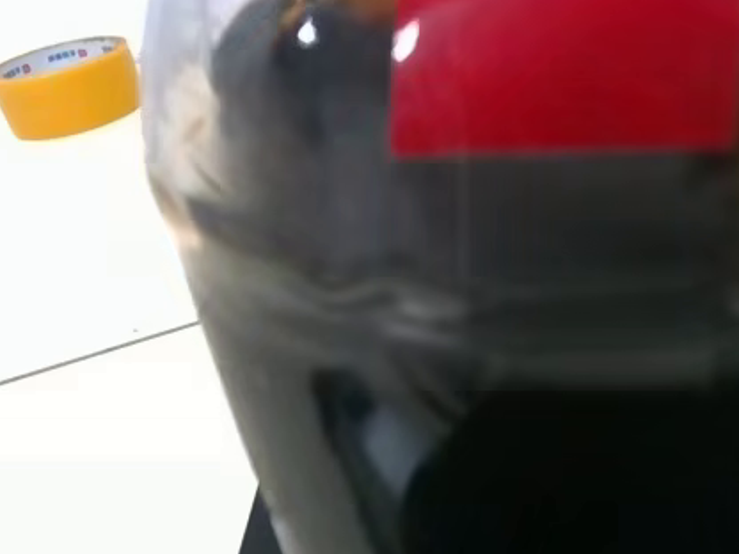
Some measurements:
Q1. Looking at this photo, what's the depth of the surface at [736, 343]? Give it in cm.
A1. 10.4 cm

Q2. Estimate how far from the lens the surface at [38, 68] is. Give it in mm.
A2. 482 mm

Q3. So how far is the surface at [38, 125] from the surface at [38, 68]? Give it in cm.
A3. 6.3 cm

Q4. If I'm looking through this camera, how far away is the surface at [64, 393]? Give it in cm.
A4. 24.4 cm

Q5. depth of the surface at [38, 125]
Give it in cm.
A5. 44.3 cm

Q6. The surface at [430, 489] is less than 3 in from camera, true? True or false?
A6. False

